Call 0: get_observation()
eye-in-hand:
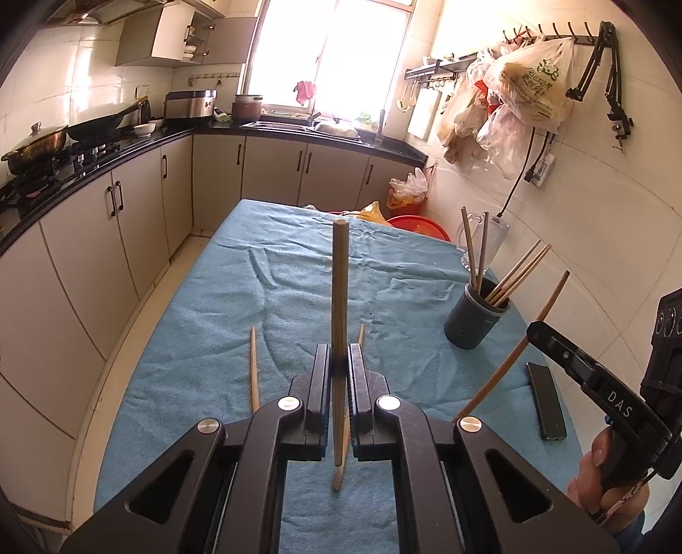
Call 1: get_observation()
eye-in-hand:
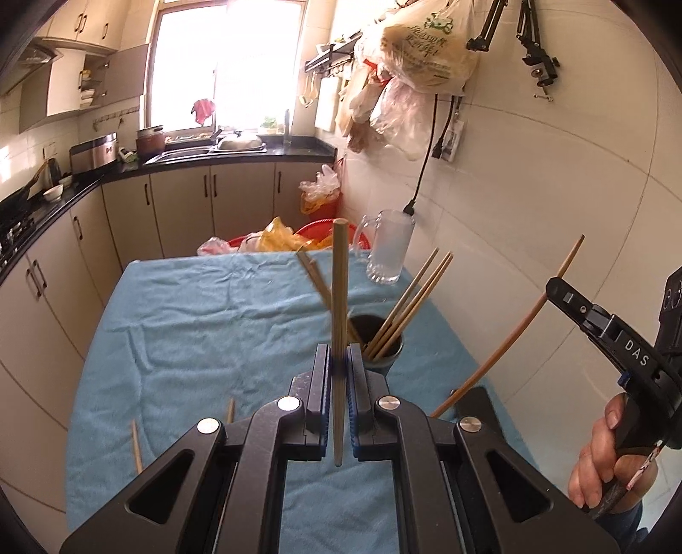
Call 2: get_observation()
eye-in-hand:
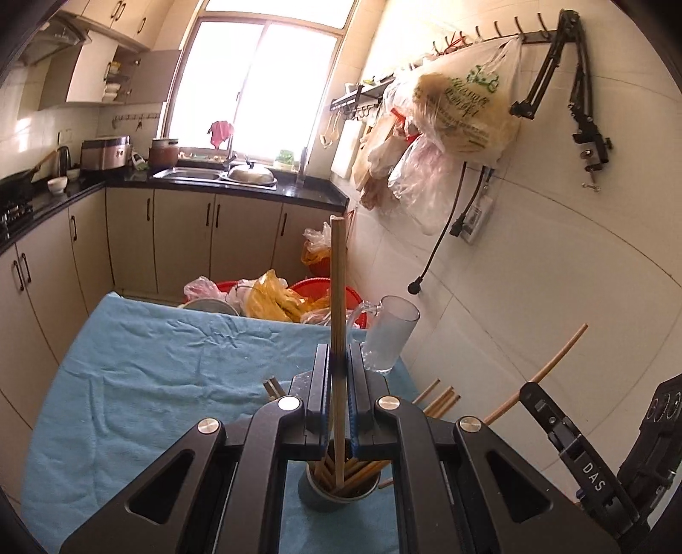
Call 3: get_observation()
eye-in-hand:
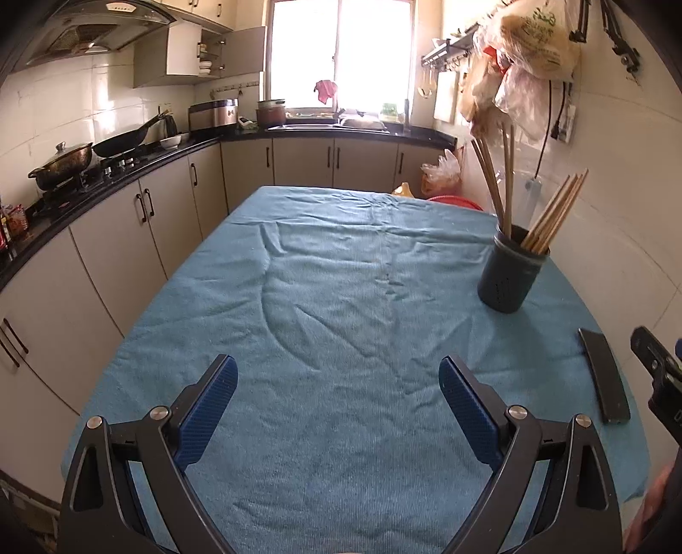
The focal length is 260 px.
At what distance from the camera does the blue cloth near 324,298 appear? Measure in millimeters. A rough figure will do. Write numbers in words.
Three hundred eight millimetres.
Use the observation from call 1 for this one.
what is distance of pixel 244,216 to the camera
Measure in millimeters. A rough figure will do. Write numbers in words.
One thousand four hundred twenty-one millimetres.
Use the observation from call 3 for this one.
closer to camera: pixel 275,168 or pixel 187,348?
Pixel 187,348.
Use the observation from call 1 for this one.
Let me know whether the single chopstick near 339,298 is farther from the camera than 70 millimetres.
Yes.
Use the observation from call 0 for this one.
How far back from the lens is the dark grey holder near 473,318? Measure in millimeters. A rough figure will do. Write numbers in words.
Three hundred sixty millimetres.
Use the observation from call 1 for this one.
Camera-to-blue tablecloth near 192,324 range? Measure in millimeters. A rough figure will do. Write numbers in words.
Four hundred two millimetres.
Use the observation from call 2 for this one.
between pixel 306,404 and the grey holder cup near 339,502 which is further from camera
The grey holder cup near 339,502.
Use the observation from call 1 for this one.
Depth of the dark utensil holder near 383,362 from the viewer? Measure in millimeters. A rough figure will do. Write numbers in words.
Two hundred ninety-nine millimetres.
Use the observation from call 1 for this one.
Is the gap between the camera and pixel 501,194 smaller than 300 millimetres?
No.
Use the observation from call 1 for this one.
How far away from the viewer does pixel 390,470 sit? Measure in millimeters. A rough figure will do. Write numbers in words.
Two hundred sixty-four millimetres.
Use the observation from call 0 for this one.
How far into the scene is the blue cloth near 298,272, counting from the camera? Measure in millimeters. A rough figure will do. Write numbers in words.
Four hundred forty-five millimetres.
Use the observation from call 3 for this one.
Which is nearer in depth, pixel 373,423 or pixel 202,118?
Pixel 373,423.
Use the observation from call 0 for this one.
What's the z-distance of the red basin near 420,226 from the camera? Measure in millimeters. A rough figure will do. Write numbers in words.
One thousand sixty-six millimetres.
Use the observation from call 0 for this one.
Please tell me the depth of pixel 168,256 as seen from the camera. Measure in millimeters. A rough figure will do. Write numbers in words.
One thousand three hundred twenty-four millimetres.
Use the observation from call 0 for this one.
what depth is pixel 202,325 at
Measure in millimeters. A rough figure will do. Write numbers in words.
Three hundred nine millimetres.
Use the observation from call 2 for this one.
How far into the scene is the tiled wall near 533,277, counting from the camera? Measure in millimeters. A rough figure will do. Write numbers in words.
Three hundred eighty-one millimetres.
